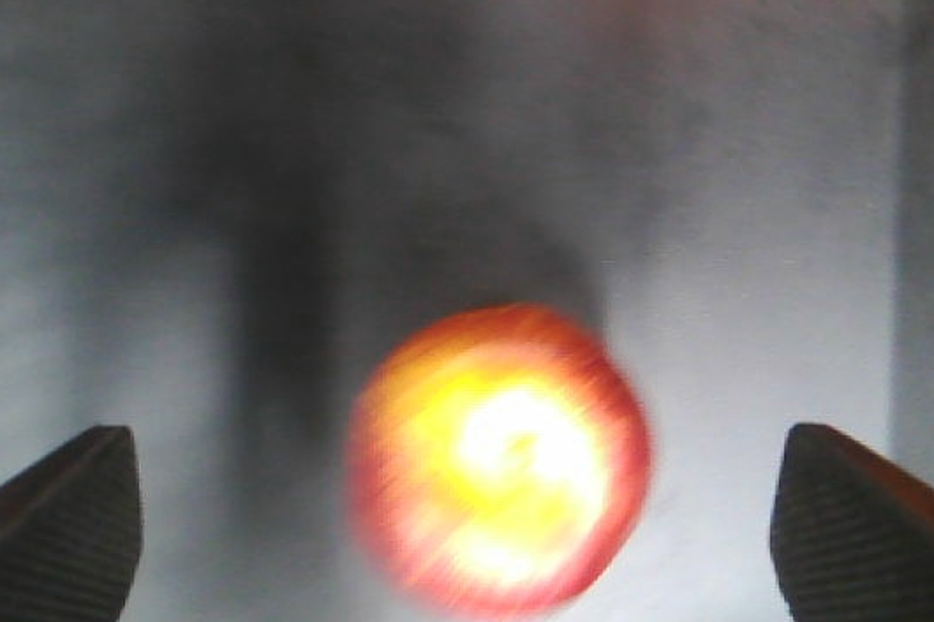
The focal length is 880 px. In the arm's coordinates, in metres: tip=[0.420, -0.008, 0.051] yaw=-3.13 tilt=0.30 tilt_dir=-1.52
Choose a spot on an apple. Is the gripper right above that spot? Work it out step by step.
Apple: pixel (501, 444)
Spot straight below the gripper: (463, 405)
Gap right in the image ≈ 0.008 m
Gap up in the image ≈ -0.006 m
Image right, in the arm's axes = (cos(yaw), sin(yaw)) = (cos(-3.13), sin(-3.13)) = (-1.000, -0.012)
Image up, in the arm's axes = (-sin(yaw), cos(yaw)) = (0.012, -1.000)
Move = gap right · image right + gap up · image up = 0.008 · (-1.000, -0.012) + (-0.006) · (0.012, -1.000) = (-0.008, 0.006) m
Goal = tip + move = (0.420, -0.008) + (-0.008, 0.006) = (0.412, -0.002) m
Length of the move = √((-0.008)² + 0.006²) = 0.010 m
Lined up (within 0.02 m)? 0.010 < 0.02, so yes
